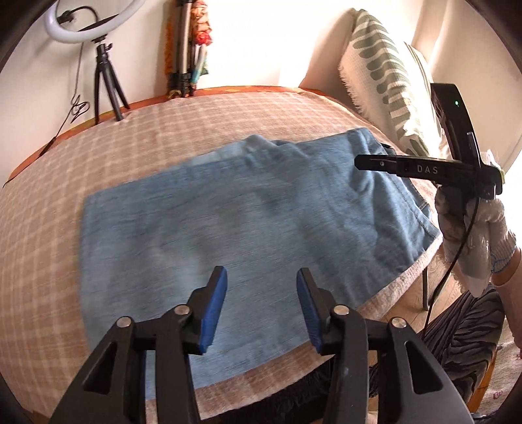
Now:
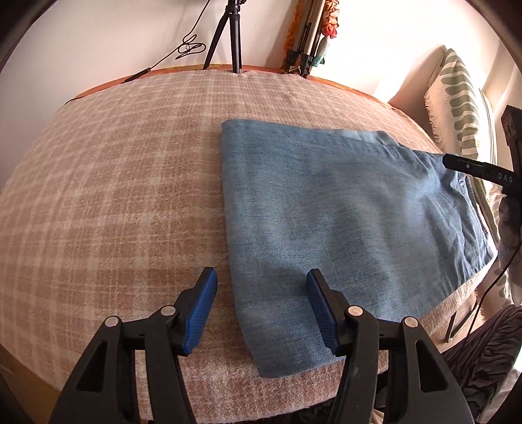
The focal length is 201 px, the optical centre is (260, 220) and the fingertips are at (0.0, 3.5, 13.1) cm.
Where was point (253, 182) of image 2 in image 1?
[90, 262]
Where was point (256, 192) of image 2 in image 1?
[91, 271]
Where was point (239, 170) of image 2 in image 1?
[84, 253]
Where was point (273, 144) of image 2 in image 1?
[110, 214]
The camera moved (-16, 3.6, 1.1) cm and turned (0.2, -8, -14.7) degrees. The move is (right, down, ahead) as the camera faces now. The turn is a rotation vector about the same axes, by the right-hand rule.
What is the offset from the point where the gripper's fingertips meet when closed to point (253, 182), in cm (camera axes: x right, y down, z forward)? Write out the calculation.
Same point in image 1: (90, 262)
Lens distortion: too large to triangulate
Depth ~ 17.2 cm
Right of the camera = (x - centre x) * depth / focal length = (253 - 260) * 17.2 / 201 = -0.6 cm
Down from the camera = (y - centre y) * depth / focal length = (182 - 220) * 17.2 / 201 = -3.3 cm
From the fingertips = (right, down, depth) - fingertips = (-0.6, -3.3, 17.2) - (0.0, 3.5, 13.1) = (-0.6, -6.8, 4.1) cm
Would the fingertips close on that exact spot? no
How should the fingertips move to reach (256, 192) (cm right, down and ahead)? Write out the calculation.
Same point in image 1: (91, 271)
Lens distortion: too large to triangulate
Depth ~ 16.7 cm
Right of the camera = (x - centre x) * depth / focal length = (256 - 260) * 16.7 / 201 = -0.3 cm
Down from the camera = (y - centre y) * depth / focal length = (192 - 220) * 16.7 / 201 = -2.3 cm
From the fingertips = (right, down, depth) - fingertips = (-0.3, -2.3, 16.7) - (0.0, 3.5, 13.1) = (-0.3, -5.8, 3.6) cm
Would the fingertips close on that exact spot? no
